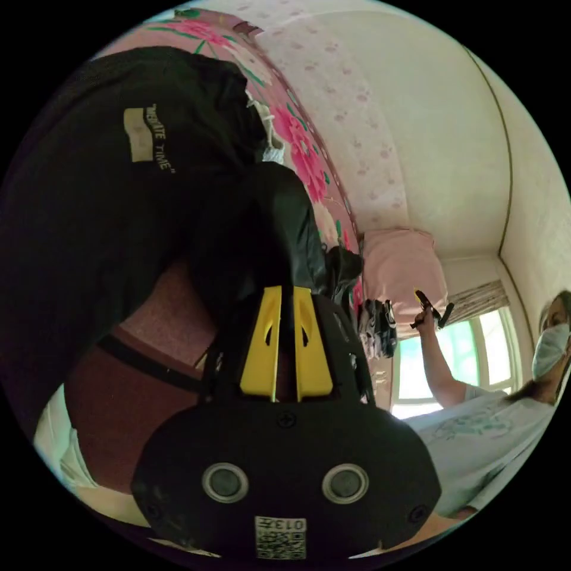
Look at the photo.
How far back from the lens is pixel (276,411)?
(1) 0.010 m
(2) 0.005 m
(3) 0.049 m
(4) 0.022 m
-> (3) 0.049 m
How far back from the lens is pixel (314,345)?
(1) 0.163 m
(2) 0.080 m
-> (2) 0.080 m
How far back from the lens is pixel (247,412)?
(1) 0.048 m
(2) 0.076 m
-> (1) 0.048 m
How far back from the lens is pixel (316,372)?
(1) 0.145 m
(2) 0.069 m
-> (2) 0.069 m
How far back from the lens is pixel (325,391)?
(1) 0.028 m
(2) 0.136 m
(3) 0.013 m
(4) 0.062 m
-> (4) 0.062 m
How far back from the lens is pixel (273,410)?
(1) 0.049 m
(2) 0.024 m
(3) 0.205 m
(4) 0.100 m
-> (1) 0.049 m
